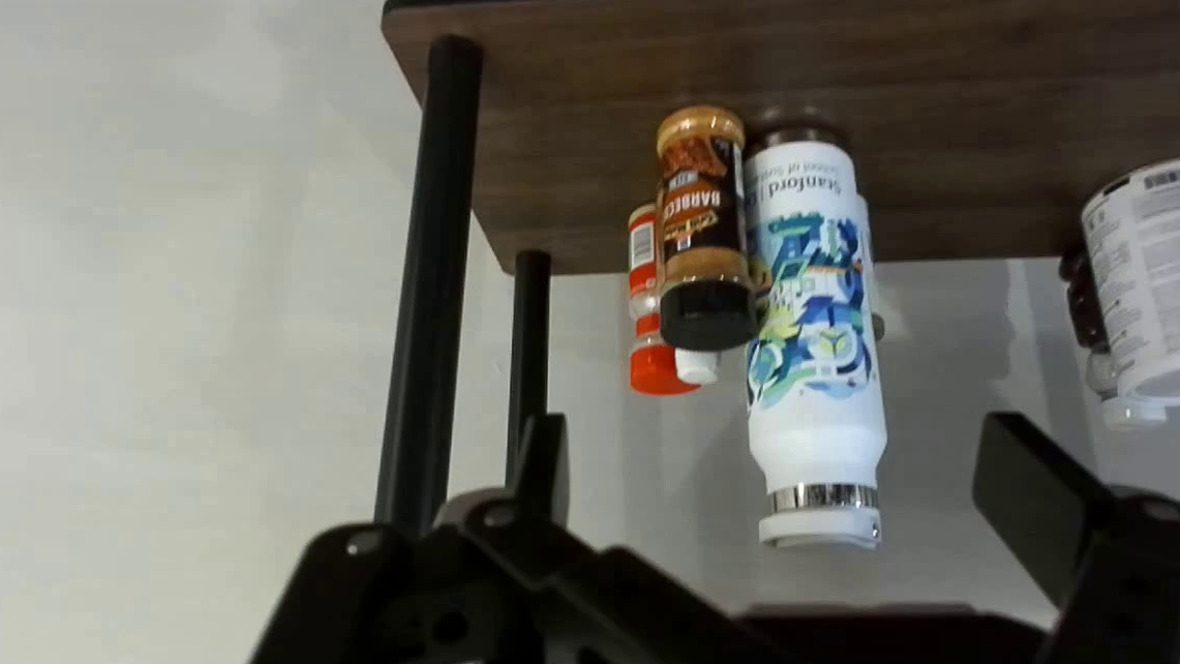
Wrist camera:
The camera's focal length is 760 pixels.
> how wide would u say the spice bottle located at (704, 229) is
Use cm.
Somewhere near 4.8 cm.
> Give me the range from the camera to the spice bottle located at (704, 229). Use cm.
Estimated at 43.1 cm.
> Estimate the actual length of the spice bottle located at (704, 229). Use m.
That's around 0.147 m.
